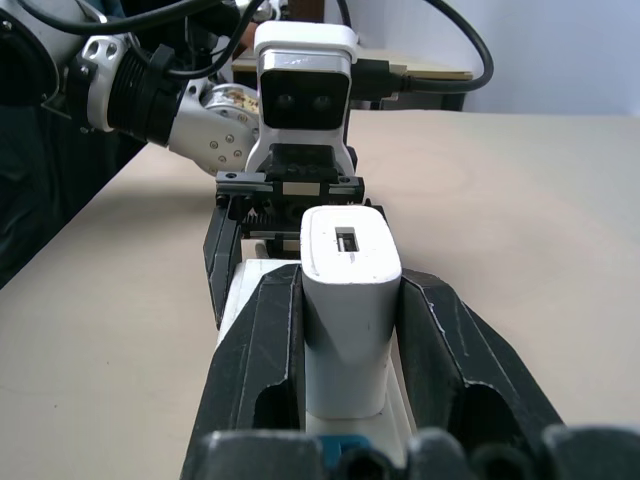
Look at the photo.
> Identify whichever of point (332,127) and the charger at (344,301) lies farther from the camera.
point (332,127)
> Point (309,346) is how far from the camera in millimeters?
92
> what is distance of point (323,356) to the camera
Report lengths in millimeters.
92
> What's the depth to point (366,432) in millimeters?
101
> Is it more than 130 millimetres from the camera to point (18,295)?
Yes.
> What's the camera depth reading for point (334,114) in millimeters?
189
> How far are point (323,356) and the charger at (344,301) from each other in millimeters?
17
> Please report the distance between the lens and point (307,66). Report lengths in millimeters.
171
